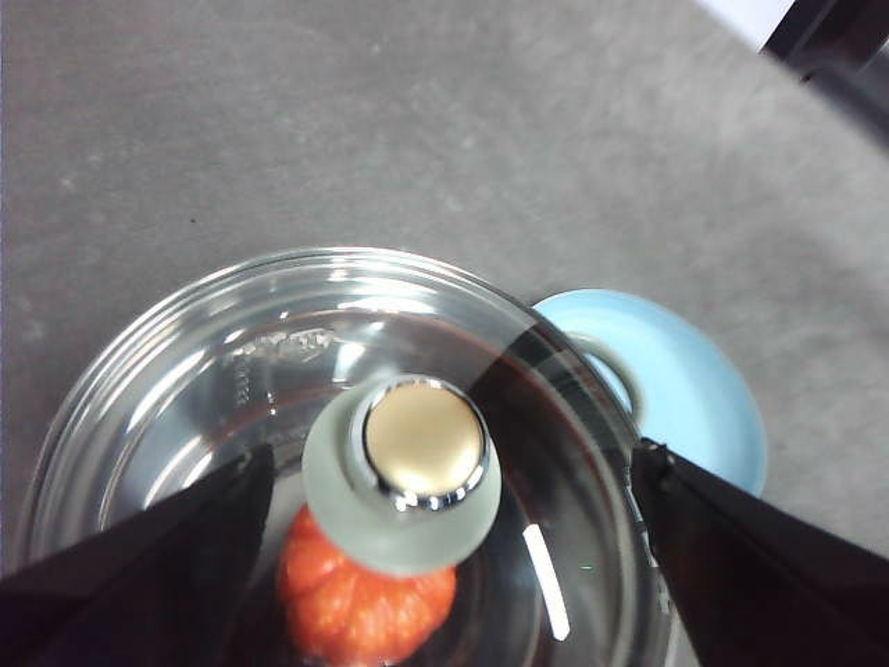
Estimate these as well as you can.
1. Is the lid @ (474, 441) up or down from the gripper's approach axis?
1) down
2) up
1
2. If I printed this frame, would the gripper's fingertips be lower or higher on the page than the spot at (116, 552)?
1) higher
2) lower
1
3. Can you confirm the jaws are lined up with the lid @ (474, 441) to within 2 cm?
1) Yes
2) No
2
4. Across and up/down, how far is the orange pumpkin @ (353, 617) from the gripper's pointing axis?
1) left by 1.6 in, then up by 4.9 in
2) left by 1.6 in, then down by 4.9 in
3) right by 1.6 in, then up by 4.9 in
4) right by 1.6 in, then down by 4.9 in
2
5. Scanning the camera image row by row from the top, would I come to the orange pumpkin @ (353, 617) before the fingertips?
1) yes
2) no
2
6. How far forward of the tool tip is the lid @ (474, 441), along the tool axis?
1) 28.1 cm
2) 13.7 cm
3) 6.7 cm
3
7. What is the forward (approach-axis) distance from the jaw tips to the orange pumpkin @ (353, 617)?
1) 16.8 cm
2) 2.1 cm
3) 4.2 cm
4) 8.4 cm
4
